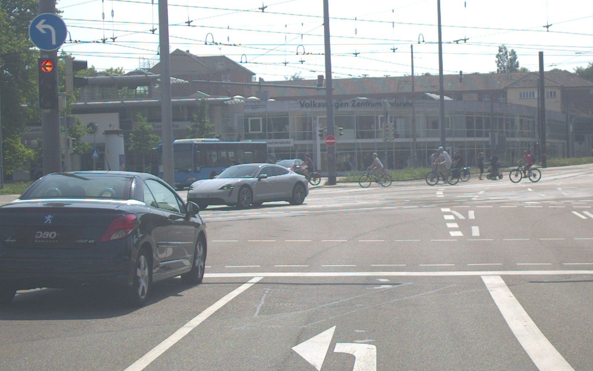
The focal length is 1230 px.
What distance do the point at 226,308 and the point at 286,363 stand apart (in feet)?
11.2

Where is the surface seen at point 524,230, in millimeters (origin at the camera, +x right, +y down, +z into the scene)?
(4893, 966, 26349)

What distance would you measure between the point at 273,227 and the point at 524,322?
17.0m

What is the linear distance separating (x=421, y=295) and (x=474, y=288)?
1020 mm

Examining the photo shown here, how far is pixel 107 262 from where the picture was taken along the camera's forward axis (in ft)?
40.0

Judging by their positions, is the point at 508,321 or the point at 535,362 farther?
the point at 508,321

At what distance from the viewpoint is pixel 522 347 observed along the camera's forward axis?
10.1 meters

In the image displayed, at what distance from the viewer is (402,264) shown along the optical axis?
59.0 feet

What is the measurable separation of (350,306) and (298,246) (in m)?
9.08

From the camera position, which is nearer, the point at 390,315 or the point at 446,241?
the point at 390,315

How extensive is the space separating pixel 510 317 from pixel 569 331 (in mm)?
860

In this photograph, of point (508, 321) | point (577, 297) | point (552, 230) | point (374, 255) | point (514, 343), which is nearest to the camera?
point (514, 343)

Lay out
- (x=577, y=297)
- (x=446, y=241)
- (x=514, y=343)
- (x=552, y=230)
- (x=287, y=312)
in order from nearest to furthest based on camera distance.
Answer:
(x=514, y=343) → (x=287, y=312) → (x=577, y=297) → (x=446, y=241) → (x=552, y=230)

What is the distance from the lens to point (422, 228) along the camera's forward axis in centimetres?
2696

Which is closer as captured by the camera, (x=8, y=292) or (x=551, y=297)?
(x=8, y=292)

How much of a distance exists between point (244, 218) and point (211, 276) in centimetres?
1612

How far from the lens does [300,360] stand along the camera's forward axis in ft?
30.6

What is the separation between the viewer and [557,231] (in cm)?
2622

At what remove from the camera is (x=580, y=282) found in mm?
15467

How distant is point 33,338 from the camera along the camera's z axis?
10548 millimetres

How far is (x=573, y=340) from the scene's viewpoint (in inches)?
411

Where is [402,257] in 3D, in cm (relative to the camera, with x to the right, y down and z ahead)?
(168, 113, 1959)

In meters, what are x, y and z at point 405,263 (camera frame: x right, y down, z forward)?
(1.62, 1.14, 18.23)
